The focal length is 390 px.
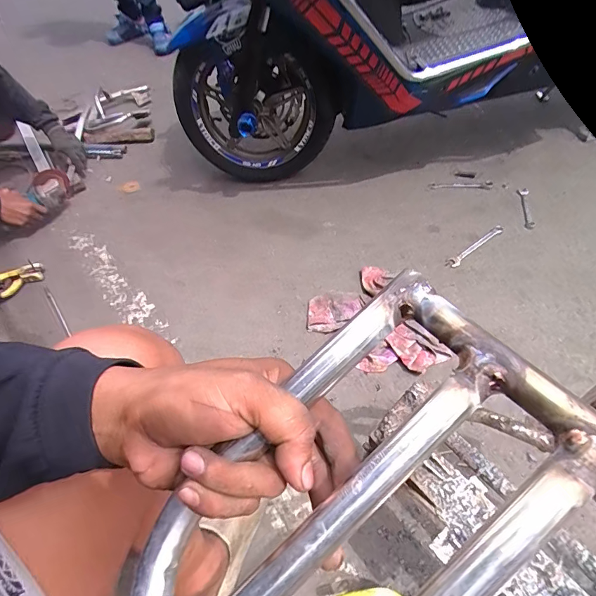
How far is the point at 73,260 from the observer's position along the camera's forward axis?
1162 mm

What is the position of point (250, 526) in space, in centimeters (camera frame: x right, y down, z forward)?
(-8.1, 39.0, 67.4)

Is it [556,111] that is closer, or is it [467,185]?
[467,185]

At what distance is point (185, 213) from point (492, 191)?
96.2 centimetres

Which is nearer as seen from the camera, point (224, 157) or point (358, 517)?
point (358, 517)

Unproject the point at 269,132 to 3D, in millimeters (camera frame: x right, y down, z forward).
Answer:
(-96, -558, 1329)

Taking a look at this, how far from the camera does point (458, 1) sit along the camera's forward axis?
44.86 inches

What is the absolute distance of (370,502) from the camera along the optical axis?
184 millimetres

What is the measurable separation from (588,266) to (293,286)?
74.0cm

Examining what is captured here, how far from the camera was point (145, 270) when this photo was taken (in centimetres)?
110.0

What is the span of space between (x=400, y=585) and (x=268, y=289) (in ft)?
2.24

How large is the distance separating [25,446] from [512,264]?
105.9cm

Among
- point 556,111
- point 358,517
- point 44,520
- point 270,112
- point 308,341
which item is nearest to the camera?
point 358,517

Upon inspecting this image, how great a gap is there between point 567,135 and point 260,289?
1175mm

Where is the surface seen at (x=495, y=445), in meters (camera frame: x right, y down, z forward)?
(0.369, 0.276, 0.738)

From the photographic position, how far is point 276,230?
1184mm

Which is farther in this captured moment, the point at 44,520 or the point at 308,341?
the point at 308,341

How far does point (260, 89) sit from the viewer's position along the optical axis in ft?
3.80

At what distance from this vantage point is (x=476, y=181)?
1.22m

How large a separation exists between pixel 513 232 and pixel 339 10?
0.70 m

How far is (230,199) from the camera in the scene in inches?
50.78

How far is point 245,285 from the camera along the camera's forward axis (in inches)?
42.00

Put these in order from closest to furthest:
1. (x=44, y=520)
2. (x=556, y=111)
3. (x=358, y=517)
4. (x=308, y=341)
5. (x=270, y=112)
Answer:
(x=358, y=517) < (x=44, y=520) < (x=308, y=341) < (x=270, y=112) < (x=556, y=111)
